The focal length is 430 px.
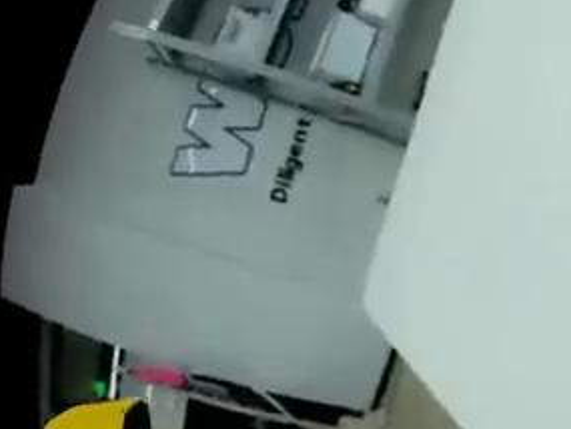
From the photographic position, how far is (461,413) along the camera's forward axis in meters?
0.412

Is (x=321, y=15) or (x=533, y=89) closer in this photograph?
(x=533, y=89)

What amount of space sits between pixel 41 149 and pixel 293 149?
5.689 feet

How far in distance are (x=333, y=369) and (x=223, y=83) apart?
6.143 feet

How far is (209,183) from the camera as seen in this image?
2.565m

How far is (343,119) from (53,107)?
1.954m

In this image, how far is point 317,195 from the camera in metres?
2.586

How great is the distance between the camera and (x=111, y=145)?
2.541 metres

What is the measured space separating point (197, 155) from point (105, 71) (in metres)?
0.883

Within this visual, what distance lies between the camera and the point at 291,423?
238.5cm

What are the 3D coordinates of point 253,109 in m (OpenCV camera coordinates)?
(-0.211, -0.637, 2.555)

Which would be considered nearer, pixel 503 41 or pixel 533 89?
pixel 533 89

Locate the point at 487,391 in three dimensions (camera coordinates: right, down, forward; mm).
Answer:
(203, 189, 380)

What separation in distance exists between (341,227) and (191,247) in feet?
3.064

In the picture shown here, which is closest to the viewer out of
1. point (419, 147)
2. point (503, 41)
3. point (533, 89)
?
point (533, 89)

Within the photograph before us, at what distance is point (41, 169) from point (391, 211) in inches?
99.66

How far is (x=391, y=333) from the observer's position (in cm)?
69.2

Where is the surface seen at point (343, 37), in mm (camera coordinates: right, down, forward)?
(282, -969, 2171)

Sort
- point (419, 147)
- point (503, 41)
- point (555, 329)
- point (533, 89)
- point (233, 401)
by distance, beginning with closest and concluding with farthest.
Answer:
point (555, 329), point (533, 89), point (503, 41), point (419, 147), point (233, 401)

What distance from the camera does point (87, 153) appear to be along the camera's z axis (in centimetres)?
253.8

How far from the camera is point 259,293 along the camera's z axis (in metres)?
2.450

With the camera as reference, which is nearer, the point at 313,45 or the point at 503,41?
the point at 503,41

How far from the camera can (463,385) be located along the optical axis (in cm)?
42.9
